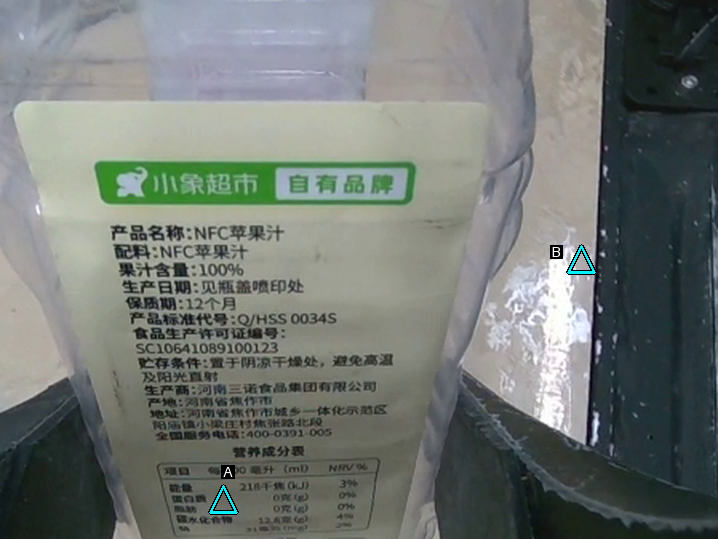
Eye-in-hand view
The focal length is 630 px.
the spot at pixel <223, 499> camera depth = 0.112 m.
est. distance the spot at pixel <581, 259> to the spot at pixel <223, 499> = 0.314 m.
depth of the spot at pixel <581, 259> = 0.380 m.
